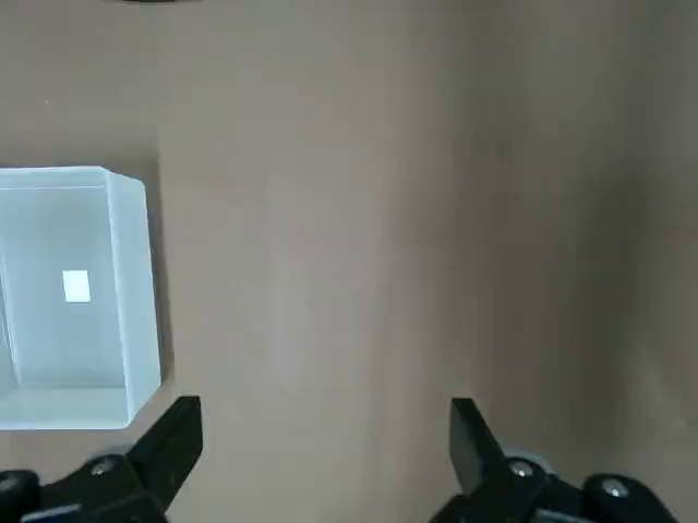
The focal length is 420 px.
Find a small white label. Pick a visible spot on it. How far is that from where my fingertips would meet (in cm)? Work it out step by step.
Where the fingertips would meet: pixel (328, 404), depth ≈ 15.6 cm
Small white label: pixel (76, 282), depth ≈ 61.1 cm
Forward = object depth − fingertip depth = 61.1 − 15.6 = 45.5 cm
Right of the fingertips ≈ -39.1 cm
Down from the fingertips ≈ -2.8 cm
Straight-line distance = √(forward² + right² + down²) = √(45.5² + (-39.1)² + (-2.8)²) = 60.1 cm
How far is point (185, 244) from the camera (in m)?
0.60
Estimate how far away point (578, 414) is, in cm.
61.6
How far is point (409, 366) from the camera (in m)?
0.61
